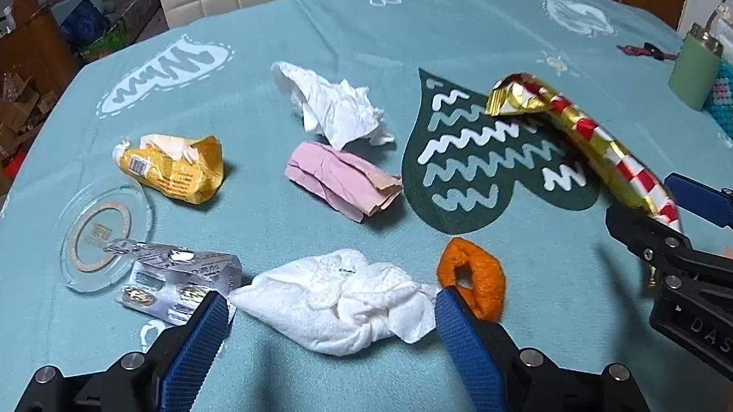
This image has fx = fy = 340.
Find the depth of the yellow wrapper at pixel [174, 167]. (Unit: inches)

That's 7.5 in.

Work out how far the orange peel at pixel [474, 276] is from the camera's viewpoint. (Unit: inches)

Around 4.9 in.

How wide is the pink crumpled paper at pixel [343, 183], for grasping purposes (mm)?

That'd be about 30 mm.

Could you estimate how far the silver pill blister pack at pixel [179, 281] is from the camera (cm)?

I'd estimate 16.0 cm.

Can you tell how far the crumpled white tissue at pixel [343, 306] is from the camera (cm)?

Looks like 12.3 cm.

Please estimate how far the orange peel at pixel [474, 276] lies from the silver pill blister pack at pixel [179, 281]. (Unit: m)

It comes to 0.142 m.

